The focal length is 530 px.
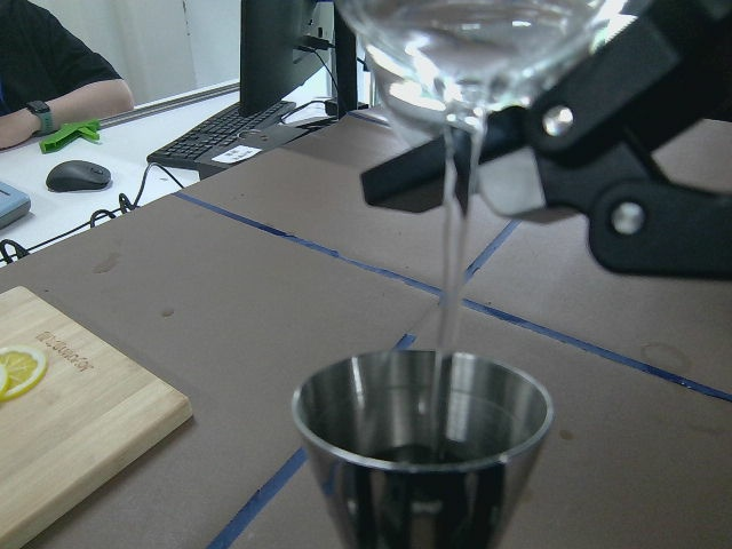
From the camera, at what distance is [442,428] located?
0.130 meters

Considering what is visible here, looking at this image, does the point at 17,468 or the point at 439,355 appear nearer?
the point at 439,355

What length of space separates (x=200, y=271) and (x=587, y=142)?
502 mm

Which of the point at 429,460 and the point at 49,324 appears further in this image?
the point at 49,324

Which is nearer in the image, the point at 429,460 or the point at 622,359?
the point at 429,460

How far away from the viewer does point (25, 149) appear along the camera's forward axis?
109.7cm

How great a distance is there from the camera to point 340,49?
101.2cm

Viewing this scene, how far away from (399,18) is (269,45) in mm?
836

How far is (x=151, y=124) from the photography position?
48.98 inches

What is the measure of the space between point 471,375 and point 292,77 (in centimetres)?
95.1

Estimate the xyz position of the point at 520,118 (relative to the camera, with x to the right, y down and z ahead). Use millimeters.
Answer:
(27, -28, 93)

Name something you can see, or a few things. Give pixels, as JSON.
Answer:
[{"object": "steel cup", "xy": [423, 458]}, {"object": "glass", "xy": [480, 46]}]

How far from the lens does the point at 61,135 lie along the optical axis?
111.7cm

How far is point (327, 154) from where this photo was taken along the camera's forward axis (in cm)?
81.8

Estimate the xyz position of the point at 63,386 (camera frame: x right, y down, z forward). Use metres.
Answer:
(-0.218, 0.078, 0.382)

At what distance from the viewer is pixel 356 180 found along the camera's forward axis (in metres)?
0.742

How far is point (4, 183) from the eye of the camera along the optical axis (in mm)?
876

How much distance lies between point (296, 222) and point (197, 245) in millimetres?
118
